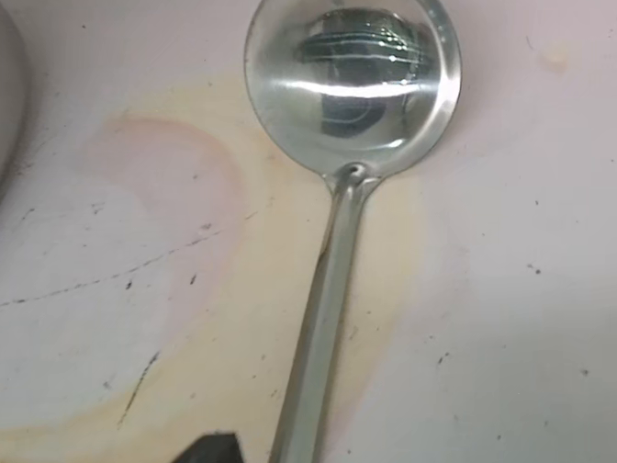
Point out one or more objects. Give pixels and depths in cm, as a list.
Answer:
- spoon (329, 266): 21.1 cm
- table (600, 238): 18.5 cm

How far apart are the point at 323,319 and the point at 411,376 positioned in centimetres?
3.2

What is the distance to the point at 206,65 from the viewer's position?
277 mm

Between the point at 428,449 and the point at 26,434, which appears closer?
the point at 428,449

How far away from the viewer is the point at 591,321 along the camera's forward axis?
17.5 centimetres

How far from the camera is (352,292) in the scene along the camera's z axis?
0.673 ft

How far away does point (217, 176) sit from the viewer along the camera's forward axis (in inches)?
9.64

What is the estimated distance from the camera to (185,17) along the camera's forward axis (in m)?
0.297

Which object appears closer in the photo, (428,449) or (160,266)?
(428,449)

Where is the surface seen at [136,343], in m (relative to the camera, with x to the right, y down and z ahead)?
(-0.046, 0.028, 0.220)

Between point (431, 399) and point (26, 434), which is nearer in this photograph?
point (431, 399)

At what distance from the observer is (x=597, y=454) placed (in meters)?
0.159

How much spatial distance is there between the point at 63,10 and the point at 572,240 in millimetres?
252

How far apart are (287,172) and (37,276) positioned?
0.082m

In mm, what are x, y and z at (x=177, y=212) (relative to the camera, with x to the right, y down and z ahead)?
(-41, -8, 241)

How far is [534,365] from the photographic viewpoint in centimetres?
17.5

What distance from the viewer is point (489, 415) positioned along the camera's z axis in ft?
0.568

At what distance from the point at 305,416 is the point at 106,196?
0.111 meters
